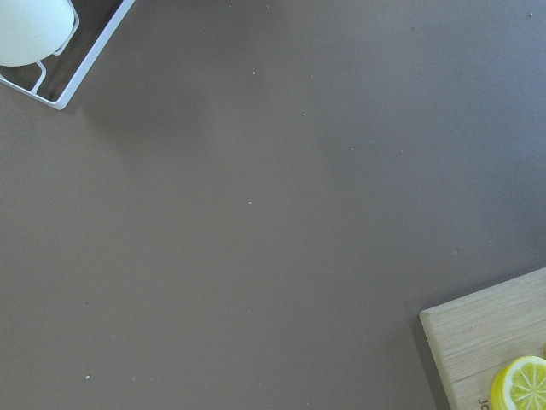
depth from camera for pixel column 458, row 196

About 398 mm

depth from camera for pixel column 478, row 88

About 423 mm

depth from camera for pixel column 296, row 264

About 368 mm

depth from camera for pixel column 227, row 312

About 353 mm

